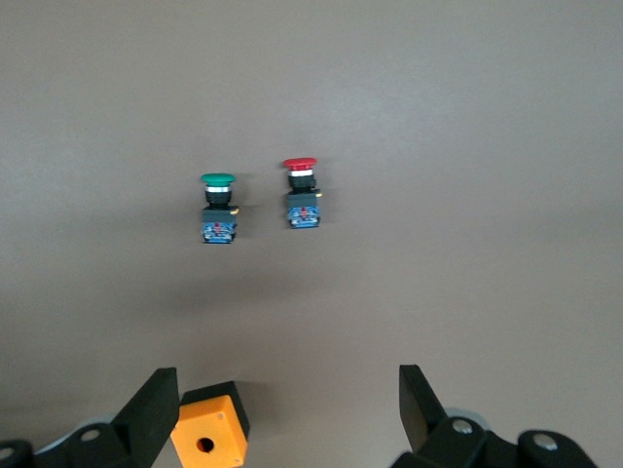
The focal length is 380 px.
the green-capped button at pixel (217,179) side relative to gripper (left/right) - Left
fingertips → the red cap at pixel (299,163) - 28 cm
fingertip plane to the green-capped button at pixel (217,179) - 26 cm
the green-capped button at pixel (217,179) offset above or below gripper aim (wrist camera) - 9 cm up
